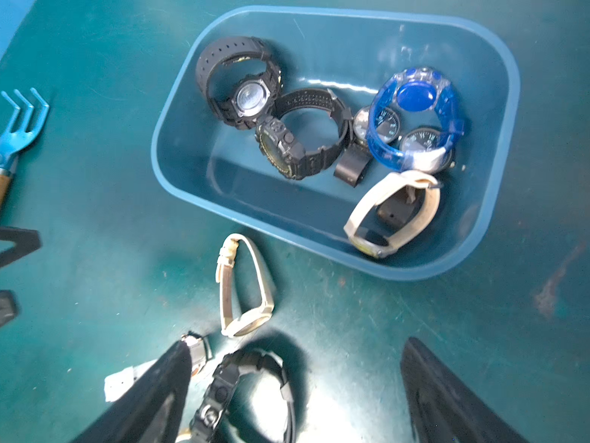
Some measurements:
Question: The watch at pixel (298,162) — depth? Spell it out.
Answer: Twenty centimetres

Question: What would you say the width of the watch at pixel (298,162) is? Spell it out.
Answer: Eight centimetres

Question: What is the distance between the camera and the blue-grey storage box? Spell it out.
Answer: Twenty-one centimetres

